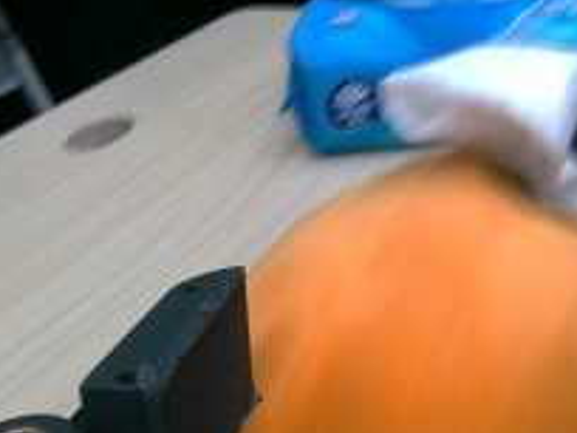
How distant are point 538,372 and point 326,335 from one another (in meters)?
0.040

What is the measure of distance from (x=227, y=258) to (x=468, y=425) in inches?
8.48

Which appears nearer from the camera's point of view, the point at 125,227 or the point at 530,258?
the point at 530,258

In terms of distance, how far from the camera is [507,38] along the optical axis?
30.7cm

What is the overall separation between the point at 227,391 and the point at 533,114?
3.00 inches

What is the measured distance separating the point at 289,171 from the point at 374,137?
5.4 cm

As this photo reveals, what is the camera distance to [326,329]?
0.385 ft

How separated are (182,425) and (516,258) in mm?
74

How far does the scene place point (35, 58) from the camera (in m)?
2.045

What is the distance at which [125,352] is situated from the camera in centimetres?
7.7

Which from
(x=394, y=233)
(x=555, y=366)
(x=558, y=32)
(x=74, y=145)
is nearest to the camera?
(x=555, y=366)

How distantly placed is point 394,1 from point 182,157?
0.164 metres

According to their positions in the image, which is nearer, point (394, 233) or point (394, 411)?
point (394, 411)

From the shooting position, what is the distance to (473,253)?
0.389 feet

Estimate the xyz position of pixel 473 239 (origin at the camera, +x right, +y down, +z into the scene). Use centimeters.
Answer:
(3.8, 0.4, 12.0)

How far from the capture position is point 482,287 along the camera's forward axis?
0.114 m

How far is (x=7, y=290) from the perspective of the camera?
0.337m

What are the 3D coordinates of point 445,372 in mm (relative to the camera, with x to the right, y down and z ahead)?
(28, 28, 107)

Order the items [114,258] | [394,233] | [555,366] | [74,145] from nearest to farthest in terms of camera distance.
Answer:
[555,366] → [394,233] → [114,258] → [74,145]

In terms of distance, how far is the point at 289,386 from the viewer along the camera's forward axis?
104 mm

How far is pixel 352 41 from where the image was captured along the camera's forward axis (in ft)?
1.086

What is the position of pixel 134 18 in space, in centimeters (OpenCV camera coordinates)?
(-37.2, -49.0, 166.4)

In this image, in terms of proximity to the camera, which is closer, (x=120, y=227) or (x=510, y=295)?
(x=510, y=295)
